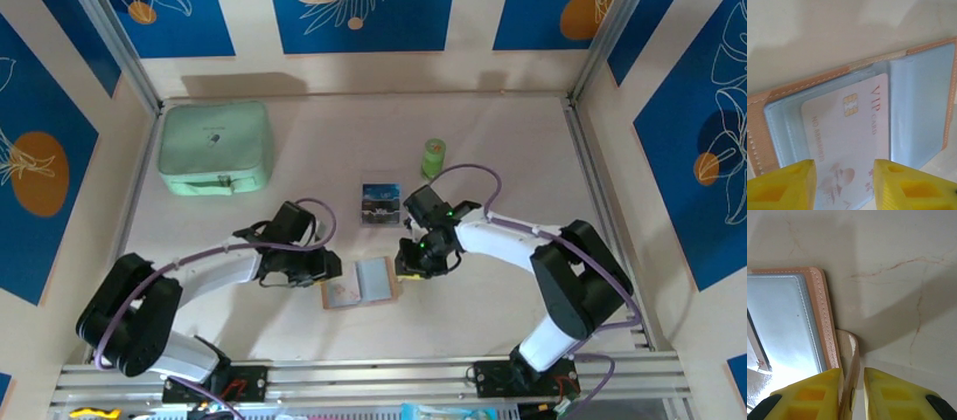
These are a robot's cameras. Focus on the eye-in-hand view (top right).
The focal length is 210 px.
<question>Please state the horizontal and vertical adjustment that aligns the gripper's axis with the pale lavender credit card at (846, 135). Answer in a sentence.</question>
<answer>To aim the arm at the pale lavender credit card at (846, 135), jog it 0.1cm to the right and 0.2cm up.</answer>
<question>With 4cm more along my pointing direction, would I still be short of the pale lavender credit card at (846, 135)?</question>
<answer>No.</answer>
